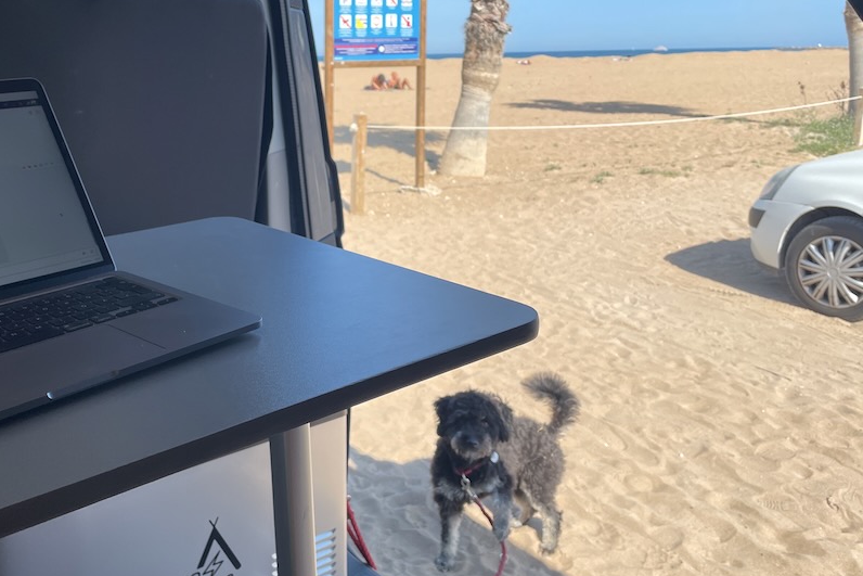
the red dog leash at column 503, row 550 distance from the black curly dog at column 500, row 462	26 cm
